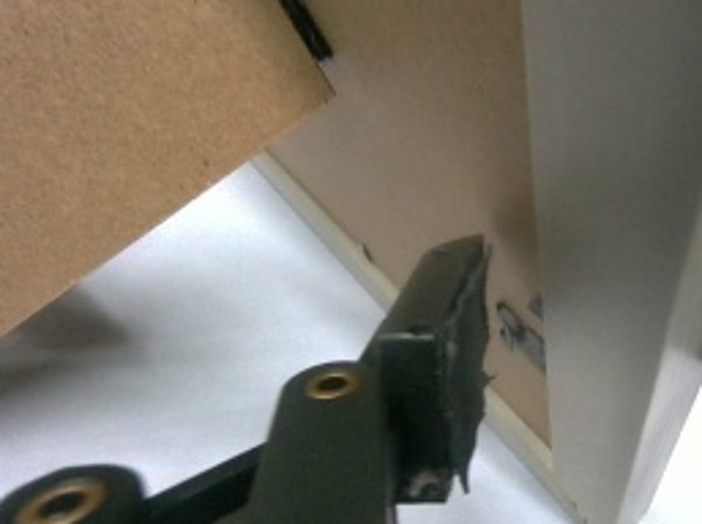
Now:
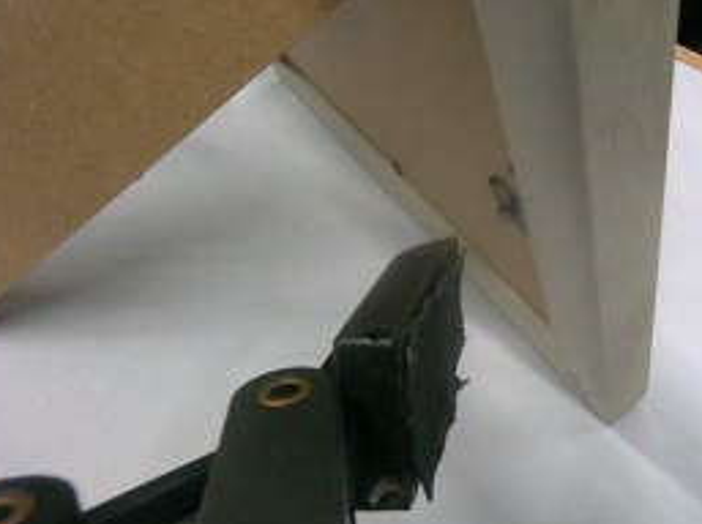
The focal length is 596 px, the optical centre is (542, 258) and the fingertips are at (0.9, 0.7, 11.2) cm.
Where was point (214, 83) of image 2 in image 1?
[169, 187]
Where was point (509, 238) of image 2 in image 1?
[515, 366]
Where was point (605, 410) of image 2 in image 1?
out of view
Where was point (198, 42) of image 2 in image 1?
[151, 140]
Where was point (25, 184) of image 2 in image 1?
out of view
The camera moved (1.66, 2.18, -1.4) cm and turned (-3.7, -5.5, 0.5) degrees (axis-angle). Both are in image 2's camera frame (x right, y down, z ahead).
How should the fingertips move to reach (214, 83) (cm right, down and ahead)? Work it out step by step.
Same point in image 1: (169, 187)
Lens distortion: small
Corrected for the turn = (169, 187) rotated by (3.7, 5.5, -0.5) degrees = (241, 155)
Shift in y = 155 - 83 = 72 px
Pixels from centre = 155 - 258 = -103 px
Depth = (focal length * move down - pixels from centre * move ahead) / shift = (596 * 2.18 - (-103) * (-1.4)) / 72 = (1299.28 - 144.2) / 72 = 1155.08 / 72 = 16.0 cm
Right of the camera = (x - centre x) * depth / focal length = (214 - 542) * 16.0 / 596 = -8.8 cm
Down from the camera = (y - centre y) * depth / focal length = (83 - 258) * 16.0 / 596 = -4.7 cm
Offset = (right, down, depth) - fingertips = (-8.8, -4.7, 16.0) - (0.9, 0.7, 11.2) = (-9.7, -5.4, 4.8) cm
Between the fingers? no
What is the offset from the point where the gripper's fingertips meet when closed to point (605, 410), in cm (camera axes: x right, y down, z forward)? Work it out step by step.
Same point in image 1: out of view, so can't triangulate
Depth by eye: about 18.2 cm
Right of the camera = (x - centre x) * depth / focal length = (605 - 542) * 18.2 / 596 = 1.9 cm
Down from the camera = (y - centre y) * depth / focal length = (410 - 258) * 18.2 / 596 = 4.6 cm
Offset = (right, down, depth) - fingertips = (1.9, 4.6, 18.2) - (0.9, 0.7, 11.2) = (1.0, 3.9, 7.0) cm
Between the fingers? no
